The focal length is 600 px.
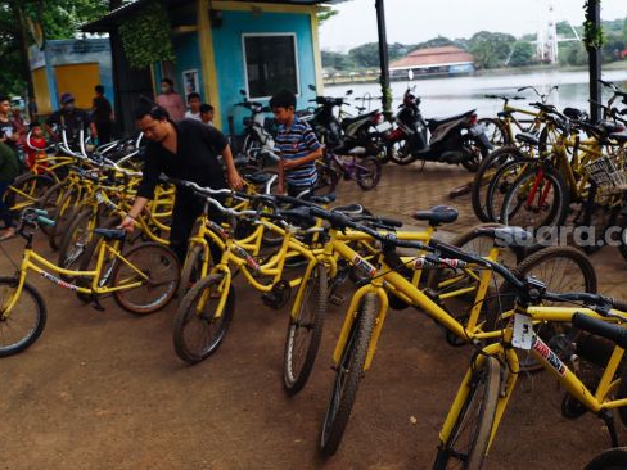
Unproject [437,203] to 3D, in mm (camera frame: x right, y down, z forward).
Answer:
(1498, -382, 7313)

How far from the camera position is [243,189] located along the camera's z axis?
666 centimetres

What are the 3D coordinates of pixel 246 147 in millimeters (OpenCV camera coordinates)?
(-1221, -1590, 10716)

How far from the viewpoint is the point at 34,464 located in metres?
3.03

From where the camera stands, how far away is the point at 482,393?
91.8 inches

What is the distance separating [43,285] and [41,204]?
1.71m

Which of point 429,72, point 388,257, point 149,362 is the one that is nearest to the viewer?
point 388,257

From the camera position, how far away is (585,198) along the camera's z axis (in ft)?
17.1

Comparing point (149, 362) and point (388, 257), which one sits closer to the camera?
point (388, 257)

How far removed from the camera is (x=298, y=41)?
12.3 m

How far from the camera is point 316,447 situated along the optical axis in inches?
121

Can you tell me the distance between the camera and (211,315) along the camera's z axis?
4.00 meters

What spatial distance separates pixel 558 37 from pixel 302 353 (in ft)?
16.9

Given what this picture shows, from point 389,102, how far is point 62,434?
8625 millimetres

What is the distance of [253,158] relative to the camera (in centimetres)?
886

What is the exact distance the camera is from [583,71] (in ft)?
26.3

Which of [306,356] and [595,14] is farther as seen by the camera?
[595,14]

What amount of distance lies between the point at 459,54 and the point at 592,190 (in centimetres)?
597

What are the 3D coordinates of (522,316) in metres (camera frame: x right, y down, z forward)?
(0.78, 0.30, 2.27)

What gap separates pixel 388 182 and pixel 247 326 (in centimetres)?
485

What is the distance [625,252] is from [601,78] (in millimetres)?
2987

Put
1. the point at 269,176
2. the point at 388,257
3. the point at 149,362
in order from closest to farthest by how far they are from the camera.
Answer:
the point at 388,257
the point at 149,362
the point at 269,176
